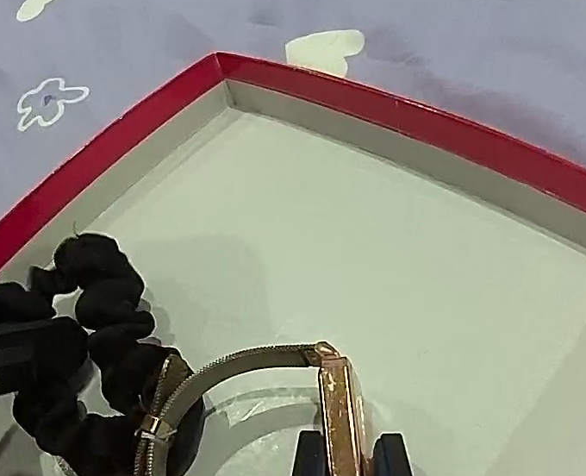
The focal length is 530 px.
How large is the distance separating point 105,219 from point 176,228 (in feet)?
0.118

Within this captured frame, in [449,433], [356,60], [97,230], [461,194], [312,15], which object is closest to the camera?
[449,433]

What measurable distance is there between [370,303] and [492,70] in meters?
0.111

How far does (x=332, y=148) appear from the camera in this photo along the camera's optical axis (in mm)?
200

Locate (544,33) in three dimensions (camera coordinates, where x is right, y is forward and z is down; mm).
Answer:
(102, 193, -89)

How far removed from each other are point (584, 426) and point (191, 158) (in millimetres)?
176

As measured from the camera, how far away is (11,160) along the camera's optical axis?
23.4 cm

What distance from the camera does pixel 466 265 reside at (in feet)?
0.507

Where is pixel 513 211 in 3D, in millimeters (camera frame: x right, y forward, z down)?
(71, 161, -10)

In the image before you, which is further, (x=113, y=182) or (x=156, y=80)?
(x=156, y=80)

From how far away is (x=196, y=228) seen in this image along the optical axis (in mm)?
192

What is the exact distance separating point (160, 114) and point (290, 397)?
0.450 ft

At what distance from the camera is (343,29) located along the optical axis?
0.236m

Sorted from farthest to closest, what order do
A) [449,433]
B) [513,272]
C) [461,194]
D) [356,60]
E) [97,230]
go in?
[356,60] → [97,230] → [461,194] → [513,272] → [449,433]

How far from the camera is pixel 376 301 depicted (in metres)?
0.154

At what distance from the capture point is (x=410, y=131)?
0.580ft

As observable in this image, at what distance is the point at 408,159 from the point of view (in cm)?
18.3

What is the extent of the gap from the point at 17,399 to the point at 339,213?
0.118m

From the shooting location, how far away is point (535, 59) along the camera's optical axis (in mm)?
189

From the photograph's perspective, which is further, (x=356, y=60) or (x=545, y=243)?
(x=356, y=60)

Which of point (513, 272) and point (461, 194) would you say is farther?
point (461, 194)

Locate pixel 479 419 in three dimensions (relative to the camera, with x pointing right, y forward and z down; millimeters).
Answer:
(48, 124, 46)

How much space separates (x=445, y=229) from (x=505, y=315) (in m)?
0.036
